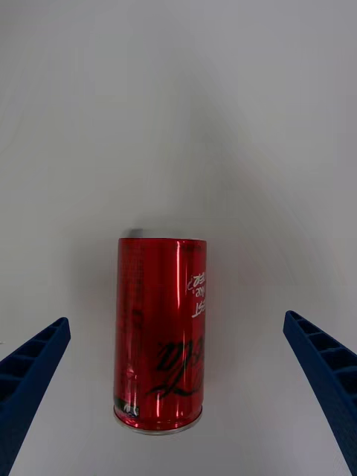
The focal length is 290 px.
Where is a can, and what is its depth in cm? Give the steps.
Position in the image: (161, 305)
Edges: (157, 434), (163, 238)
Size in the image = √((163 − 157)² + (434 − 238)²) = 196 px
Physical size ≈ 9.9 cm
Depth = focal length × physical size / size in the image = 290 × 9.9 / 196 = 14.6 cm
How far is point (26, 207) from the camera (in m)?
0.222
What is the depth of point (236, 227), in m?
0.192
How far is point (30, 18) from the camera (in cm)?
23.3
